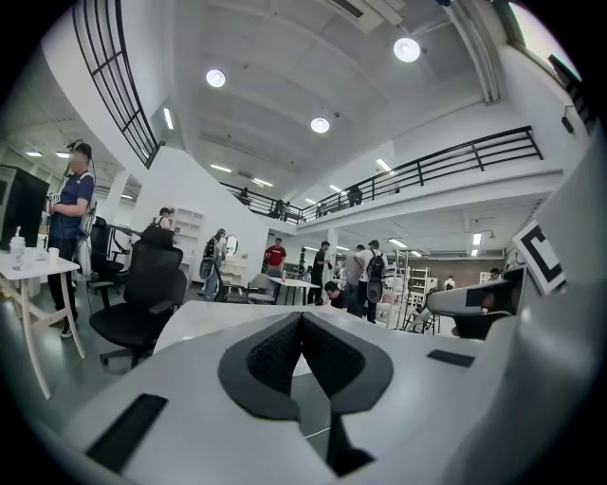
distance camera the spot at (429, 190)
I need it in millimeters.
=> Roughly 1708 mm
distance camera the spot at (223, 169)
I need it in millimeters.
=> Roughly 6247 mm
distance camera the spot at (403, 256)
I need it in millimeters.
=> Roughly 2386 mm
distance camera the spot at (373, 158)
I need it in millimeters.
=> Roughly 3979 mm
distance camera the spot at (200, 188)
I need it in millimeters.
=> Roughly 2825 mm
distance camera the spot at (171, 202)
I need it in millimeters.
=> Roughly 2469 mm
